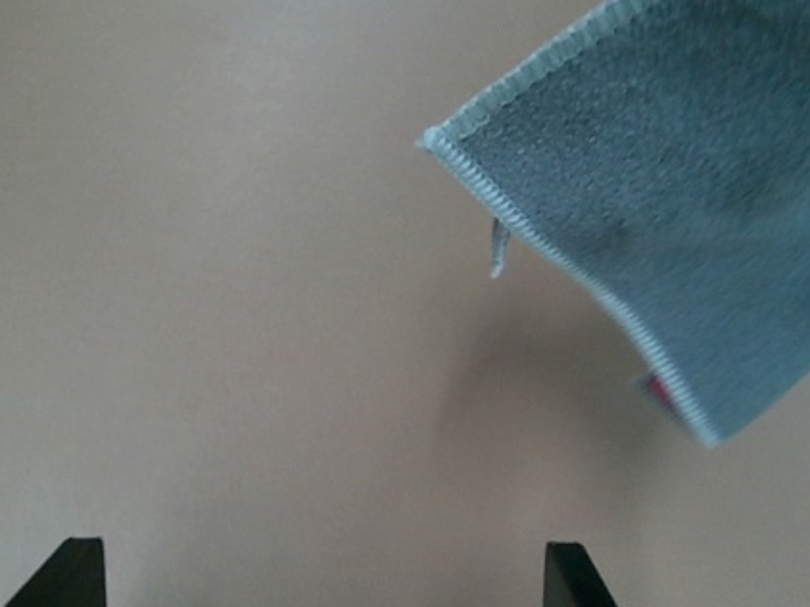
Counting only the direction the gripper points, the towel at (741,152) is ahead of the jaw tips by 58 mm.
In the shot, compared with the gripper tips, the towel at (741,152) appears higher.
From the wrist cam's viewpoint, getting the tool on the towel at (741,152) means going up.
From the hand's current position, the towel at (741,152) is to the right.
